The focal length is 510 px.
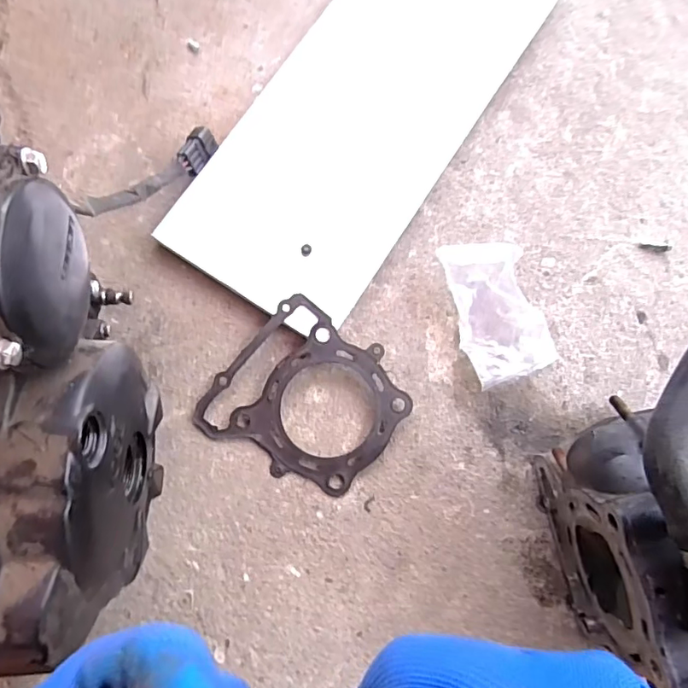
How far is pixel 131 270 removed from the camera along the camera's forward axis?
0.427 m

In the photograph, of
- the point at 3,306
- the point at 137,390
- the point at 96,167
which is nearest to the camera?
the point at 3,306

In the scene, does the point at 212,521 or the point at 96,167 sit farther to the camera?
the point at 96,167

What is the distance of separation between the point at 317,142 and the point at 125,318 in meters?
0.224

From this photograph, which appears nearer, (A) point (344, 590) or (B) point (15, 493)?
(B) point (15, 493)

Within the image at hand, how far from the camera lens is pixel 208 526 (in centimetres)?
39.8

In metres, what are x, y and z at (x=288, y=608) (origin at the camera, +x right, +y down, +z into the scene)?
(-0.043, 0.202, 0.392)

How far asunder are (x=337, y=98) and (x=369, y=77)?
0.037 m

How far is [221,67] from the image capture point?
1.523ft

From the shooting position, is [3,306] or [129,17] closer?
[3,306]

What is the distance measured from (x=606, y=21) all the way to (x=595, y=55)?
0.038m

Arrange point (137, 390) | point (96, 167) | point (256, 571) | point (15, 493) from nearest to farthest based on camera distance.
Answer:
point (15, 493)
point (137, 390)
point (256, 571)
point (96, 167)

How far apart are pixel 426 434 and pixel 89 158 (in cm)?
37.3

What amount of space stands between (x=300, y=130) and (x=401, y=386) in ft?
0.789

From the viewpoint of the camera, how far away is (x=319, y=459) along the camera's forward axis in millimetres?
414

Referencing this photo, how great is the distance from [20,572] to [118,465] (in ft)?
0.180

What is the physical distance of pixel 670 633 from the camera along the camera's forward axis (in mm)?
279

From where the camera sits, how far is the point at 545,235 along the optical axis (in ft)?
1.526

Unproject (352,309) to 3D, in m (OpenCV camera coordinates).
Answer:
(0.007, -0.030, 0.441)

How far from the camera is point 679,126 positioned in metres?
0.487

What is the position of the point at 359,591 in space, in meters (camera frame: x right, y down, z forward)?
(0.012, 0.193, 0.400)

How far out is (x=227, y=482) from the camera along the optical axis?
40.6 centimetres

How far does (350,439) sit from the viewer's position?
42.2cm
